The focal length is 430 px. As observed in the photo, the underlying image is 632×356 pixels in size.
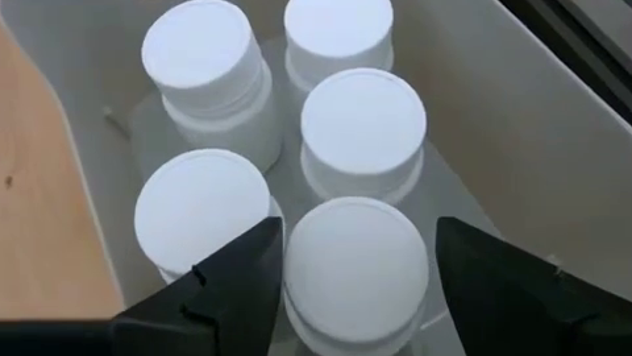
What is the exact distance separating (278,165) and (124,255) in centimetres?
8.3

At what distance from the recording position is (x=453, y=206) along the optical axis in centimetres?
18.4

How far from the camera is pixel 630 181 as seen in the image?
0.107 metres

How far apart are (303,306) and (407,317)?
0.074 feet

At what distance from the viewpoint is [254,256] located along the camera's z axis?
8.0cm

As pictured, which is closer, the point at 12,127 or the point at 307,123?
the point at 307,123

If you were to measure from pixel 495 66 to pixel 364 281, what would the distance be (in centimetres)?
9.0

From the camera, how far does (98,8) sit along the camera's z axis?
0.176 m

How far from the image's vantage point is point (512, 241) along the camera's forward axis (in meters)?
0.170

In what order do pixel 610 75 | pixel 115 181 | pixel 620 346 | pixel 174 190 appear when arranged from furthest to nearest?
pixel 610 75 > pixel 115 181 > pixel 174 190 > pixel 620 346

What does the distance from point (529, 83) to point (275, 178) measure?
0.111 meters

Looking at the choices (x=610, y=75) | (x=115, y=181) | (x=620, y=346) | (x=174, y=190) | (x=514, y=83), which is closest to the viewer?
(x=620, y=346)

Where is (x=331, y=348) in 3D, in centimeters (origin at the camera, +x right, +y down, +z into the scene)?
(0.3, 3.8, 9.5)

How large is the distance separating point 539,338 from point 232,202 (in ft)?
0.244

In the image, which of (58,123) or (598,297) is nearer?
(598,297)

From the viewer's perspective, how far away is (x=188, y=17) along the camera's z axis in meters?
0.146

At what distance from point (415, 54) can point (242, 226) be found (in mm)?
115

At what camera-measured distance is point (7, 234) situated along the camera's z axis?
194 mm

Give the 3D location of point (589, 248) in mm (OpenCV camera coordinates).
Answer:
(81, 21, 125)

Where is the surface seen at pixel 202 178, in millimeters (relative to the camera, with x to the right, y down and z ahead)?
(-31, 0, 114)

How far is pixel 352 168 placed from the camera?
0.374 ft

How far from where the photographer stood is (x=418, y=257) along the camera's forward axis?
9.6cm

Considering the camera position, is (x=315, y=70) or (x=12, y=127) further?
(x=12, y=127)
